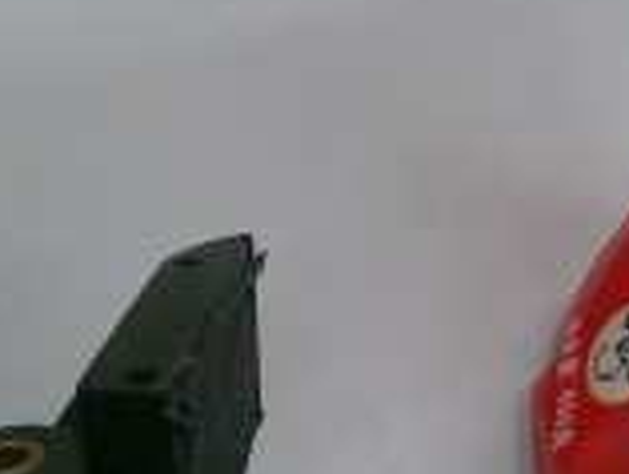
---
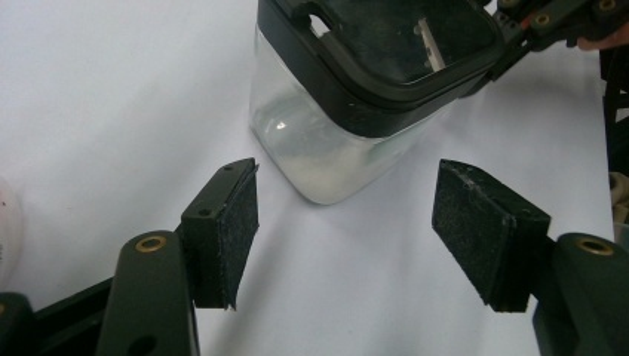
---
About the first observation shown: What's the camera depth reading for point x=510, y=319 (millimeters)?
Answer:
209 mm
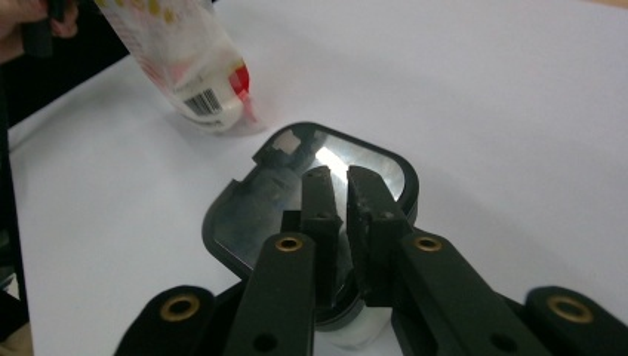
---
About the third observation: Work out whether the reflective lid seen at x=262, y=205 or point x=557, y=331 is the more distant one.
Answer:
the reflective lid seen at x=262, y=205
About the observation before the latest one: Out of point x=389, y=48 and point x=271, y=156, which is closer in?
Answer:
point x=389, y=48
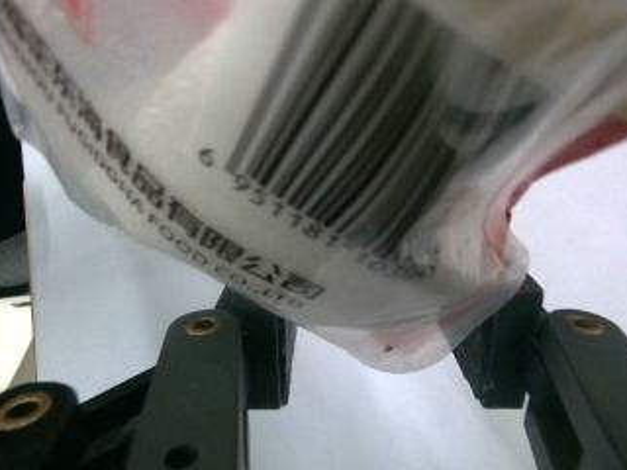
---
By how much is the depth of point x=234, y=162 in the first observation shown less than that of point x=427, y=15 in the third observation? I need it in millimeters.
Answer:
109 mm
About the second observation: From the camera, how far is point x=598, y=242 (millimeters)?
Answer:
66 mm
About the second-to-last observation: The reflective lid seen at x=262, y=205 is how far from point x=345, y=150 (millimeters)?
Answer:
39 mm
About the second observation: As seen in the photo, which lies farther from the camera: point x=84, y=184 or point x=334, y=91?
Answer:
point x=84, y=184
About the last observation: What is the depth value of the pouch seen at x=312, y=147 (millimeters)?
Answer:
47 mm
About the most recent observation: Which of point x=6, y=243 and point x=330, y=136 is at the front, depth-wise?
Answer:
point x=330, y=136
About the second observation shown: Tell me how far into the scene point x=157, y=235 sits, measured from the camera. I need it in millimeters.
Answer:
73 mm
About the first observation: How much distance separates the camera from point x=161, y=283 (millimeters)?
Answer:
97 mm
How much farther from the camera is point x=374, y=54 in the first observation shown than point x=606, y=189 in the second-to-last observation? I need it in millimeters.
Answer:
66 mm
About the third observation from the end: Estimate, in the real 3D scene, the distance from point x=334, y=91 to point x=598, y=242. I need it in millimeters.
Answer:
75 mm
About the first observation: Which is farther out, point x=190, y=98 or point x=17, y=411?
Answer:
point x=190, y=98
